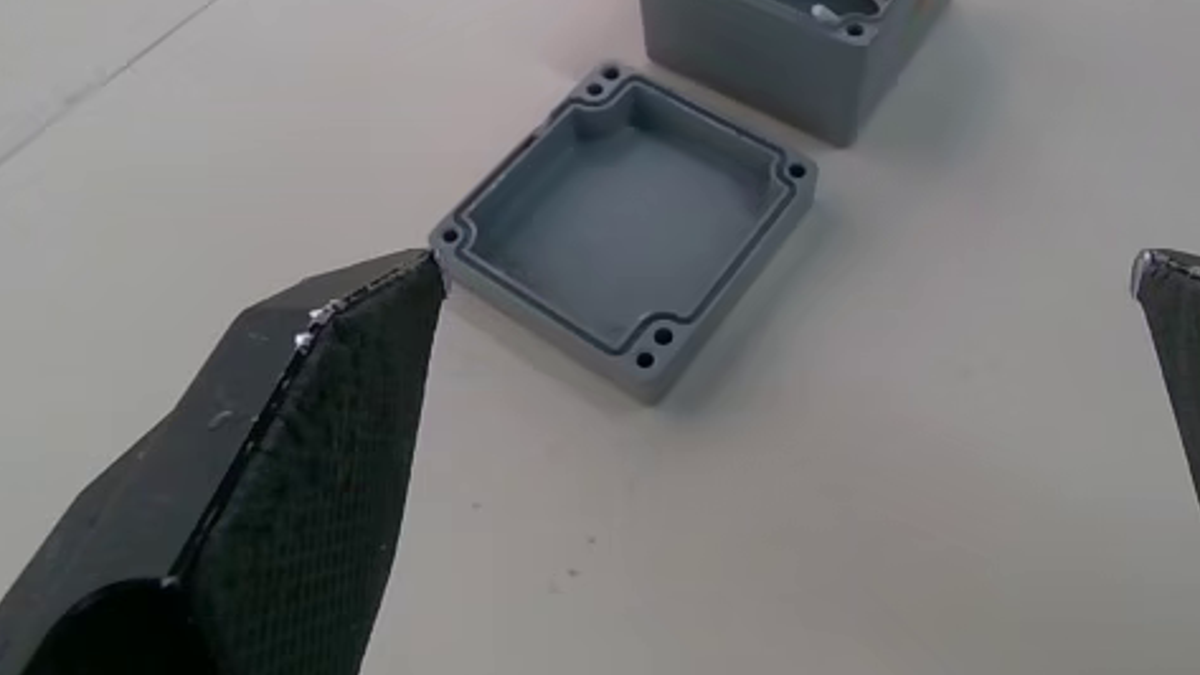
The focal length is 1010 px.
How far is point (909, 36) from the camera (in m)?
0.291
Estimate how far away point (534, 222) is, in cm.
27.0
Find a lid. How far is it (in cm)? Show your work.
Position in the image: (622, 232)
Edge pixels: (513, 150), (746, 294)
Size in pixels = sqrt((746 - 513)^2 + (294 - 150)^2) = 274 px
Physical size ≈ 7.3 cm
Distance from the camera = focal length * physical size / size in pixels = 1010 * 7.3 / 274 = 26.9 cm
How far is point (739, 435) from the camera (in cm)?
23.5
